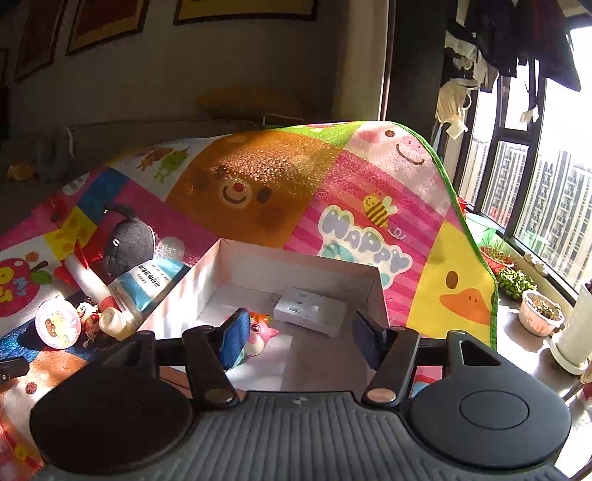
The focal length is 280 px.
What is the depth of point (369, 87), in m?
0.517
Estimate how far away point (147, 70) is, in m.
0.990
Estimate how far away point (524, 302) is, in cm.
125.9
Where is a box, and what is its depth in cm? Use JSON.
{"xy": [296, 273], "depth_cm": 32.7}
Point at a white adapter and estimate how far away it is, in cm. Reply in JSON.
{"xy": [311, 310], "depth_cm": 30.5}
